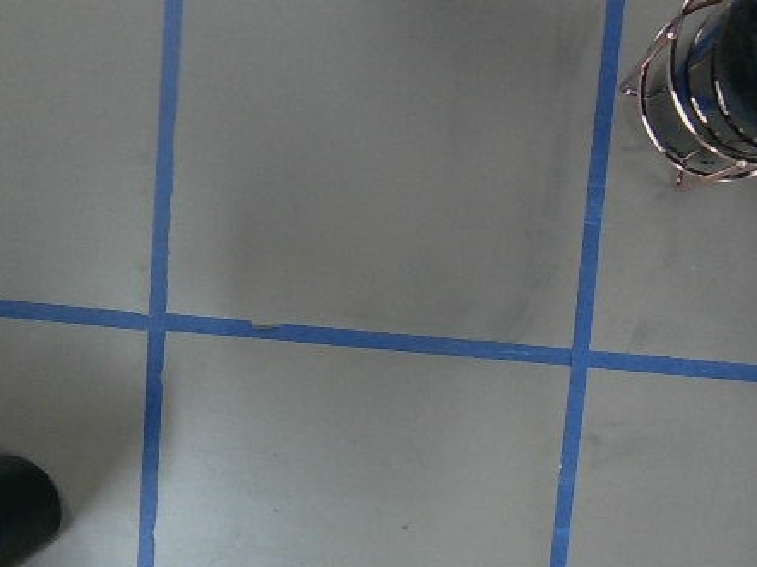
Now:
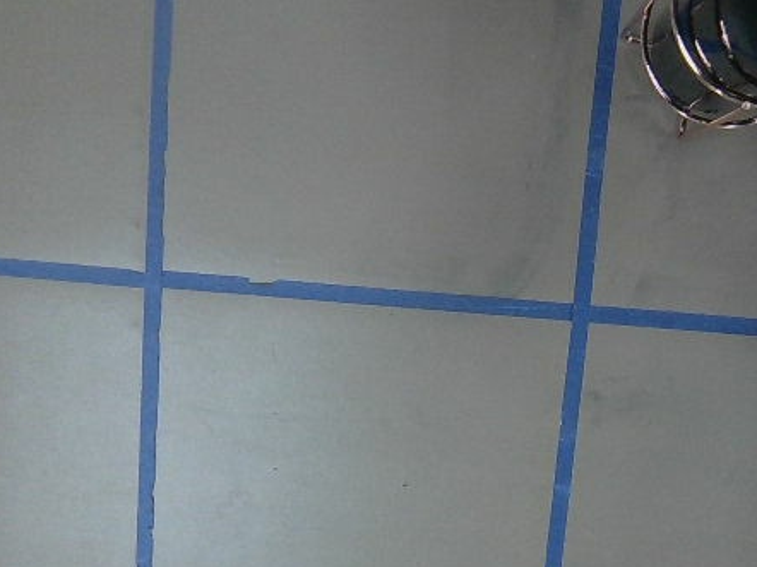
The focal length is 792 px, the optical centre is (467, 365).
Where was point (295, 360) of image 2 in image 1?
[296, 403]
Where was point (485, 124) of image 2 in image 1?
[486, 172]
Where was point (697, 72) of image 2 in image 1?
[693, 131]
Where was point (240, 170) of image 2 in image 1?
[245, 216]
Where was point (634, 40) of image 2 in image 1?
[632, 93]
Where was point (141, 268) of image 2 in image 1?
[144, 311]
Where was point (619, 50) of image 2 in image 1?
[616, 102]
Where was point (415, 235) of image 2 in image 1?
[416, 280]
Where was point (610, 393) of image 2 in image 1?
[609, 437]
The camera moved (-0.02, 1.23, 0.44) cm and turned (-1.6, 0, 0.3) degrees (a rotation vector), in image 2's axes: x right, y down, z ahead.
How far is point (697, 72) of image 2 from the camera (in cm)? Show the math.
Match in image 1: (693, 131)
Lens distortion: small
With the camera's turn undone = (693, 131) rotated by (1.6, 0, -0.3) degrees = (694, 106)
Parallax in y = 106 − 72 = 34 px
Pixels from centre = 106 − 365 = -259 px
Depth = (focal length × move down − pixels from centre × move ahead) ÷ parallax = (792 × 1.23 − (-259) × 0.44) ÷ 34 = (974.16 − (-113.96)) ÷ 34 = 1088.12 ÷ 34 = 32.0 cm
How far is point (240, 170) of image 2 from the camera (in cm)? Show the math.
Match in image 1: (245, 216)
Lens distortion: small
With the camera's turn undone = (245, 216) rotated by (1.6, 0, -0.3) degrees = (243, 194)
Parallax in y = 194 − 170 = 24 px
Pixels from centre = 194 − 365 = -171 px
Depth = (focal length × move down − pixels from centre × move ahead) ÷ parallax = (792 × 1.23 − (-171) × 0.44) ÷ 24 = (974.16 − (-75.24)) ÷ 24 = 1049.4 ÷ 24 = 43.7 cm
